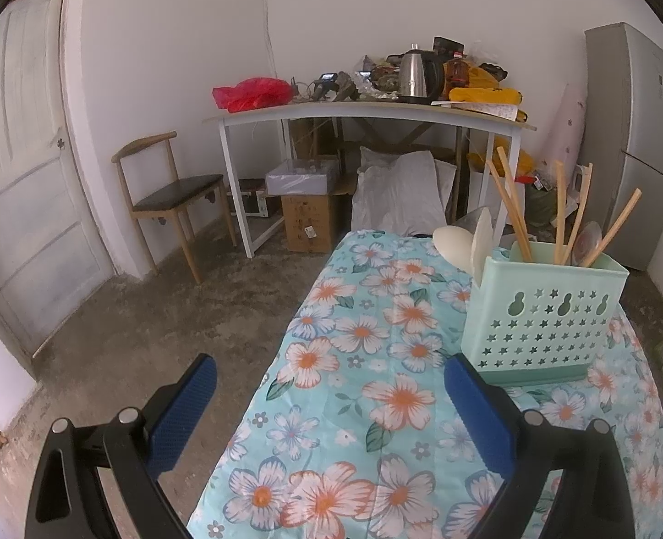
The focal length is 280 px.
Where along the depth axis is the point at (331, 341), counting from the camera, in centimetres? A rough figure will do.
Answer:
31 cm
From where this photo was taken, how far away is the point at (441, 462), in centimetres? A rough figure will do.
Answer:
19 cm
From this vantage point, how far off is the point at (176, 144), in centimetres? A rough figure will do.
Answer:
132 cm
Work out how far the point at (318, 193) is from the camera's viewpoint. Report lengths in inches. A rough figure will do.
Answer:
47 in
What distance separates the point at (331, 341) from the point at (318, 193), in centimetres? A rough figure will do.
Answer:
97 cm
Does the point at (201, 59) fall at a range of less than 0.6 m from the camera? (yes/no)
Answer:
No
